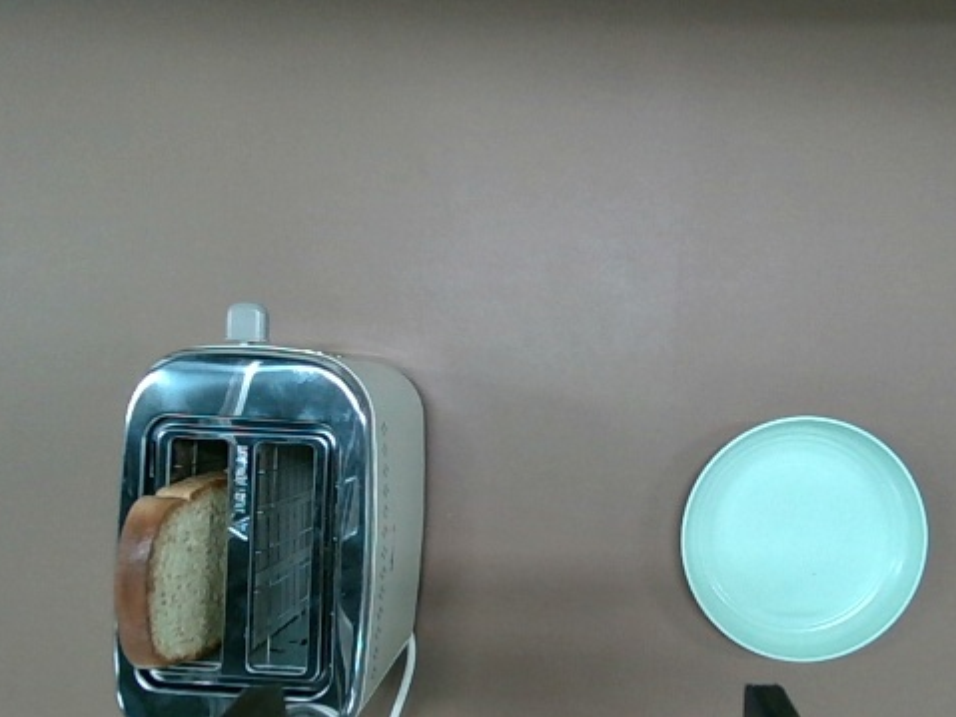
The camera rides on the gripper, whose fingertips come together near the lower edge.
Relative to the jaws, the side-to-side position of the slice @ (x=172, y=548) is 8 inches to the left.
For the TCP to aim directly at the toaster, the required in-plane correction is 6 inches to the left and 1 inch up.
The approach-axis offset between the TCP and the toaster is 12 inches.
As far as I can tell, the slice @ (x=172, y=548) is 17 inches from the camera.
